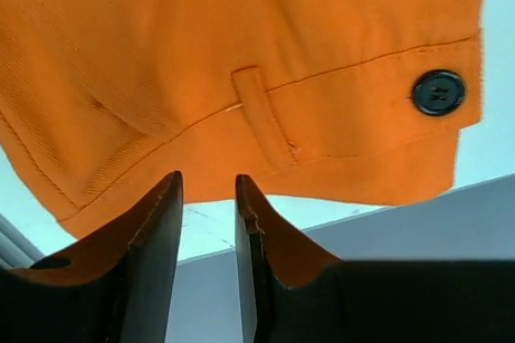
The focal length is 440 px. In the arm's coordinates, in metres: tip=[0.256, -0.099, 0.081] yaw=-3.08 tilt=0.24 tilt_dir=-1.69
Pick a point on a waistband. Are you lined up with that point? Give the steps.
Waistband: at (360, 99)
Where the gripper would land: (206, 91)
Error right in the image ≈ 0.065 m
Error up in the image ≈ 0.003 m
Image right, in the arm's axes = (cos(yaw), sin(yaw)) = (cos(-3.08), sin(-3.08)) = (-0.998, -0.062)
Image up, in the arm's axes = (-sin(yaw), cos(yaw)) = (0.062, -0.998)
Move = error right × image right + error up × image up = 0.065 × (-0.998, -0.062) + 0.003 × (0.062, -0.998) = (-0.065, -0.007) m
New position = tip + move = (0.256, -0.099) + (-0.065, -0.007) = (0.191, -0.106) m
Length of the move = √((-0.065)² + (-0.007)²) = 0.065 m
Lined up (within 0.02 m)? 0.065 ≥ 0.02, so no
